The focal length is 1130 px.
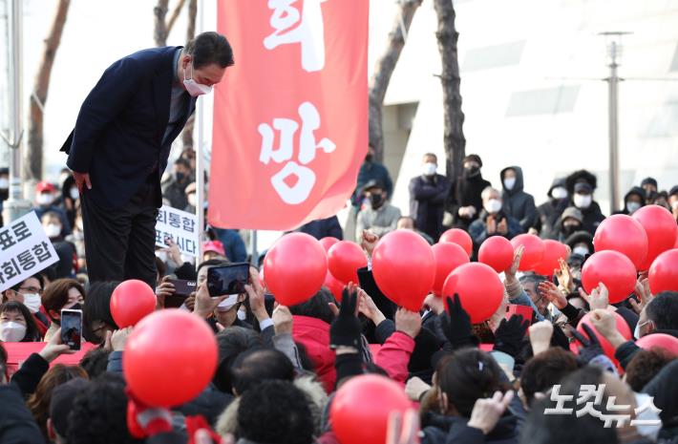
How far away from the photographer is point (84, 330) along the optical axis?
225 inches

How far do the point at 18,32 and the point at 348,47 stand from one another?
6.41m

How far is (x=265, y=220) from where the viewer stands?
25.5 ft

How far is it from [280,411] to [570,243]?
7.20 m

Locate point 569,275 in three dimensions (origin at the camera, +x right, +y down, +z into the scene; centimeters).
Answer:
(147, 34, 720)

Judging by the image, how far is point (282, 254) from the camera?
5.38 m

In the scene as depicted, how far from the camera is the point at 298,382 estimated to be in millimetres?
3867

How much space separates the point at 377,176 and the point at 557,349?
404 inches

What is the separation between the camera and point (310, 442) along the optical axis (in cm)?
348

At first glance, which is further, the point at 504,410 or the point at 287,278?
the point at 287,278

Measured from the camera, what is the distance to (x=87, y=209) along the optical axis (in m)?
6.23

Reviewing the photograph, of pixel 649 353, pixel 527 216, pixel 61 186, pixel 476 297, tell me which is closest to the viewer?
pixel 649 353

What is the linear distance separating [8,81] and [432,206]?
17.3ft

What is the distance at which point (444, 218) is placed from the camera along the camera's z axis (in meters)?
13.1

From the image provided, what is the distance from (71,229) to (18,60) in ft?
7.98

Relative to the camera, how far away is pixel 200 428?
3459mm

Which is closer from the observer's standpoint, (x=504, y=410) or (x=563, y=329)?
(x=504, y=410)

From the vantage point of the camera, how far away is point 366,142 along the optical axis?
25.6ft

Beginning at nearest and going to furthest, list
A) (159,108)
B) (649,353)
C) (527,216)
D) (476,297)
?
(649,353)
(476,297)
(159,108)
(527,216)

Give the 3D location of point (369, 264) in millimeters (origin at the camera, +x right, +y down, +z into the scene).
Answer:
(169, 236, 6367)

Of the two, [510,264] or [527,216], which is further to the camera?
[527,216]

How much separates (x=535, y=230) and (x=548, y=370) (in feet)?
26.3

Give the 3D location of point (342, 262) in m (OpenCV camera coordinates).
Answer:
(0.02, 0.23, 6.45)
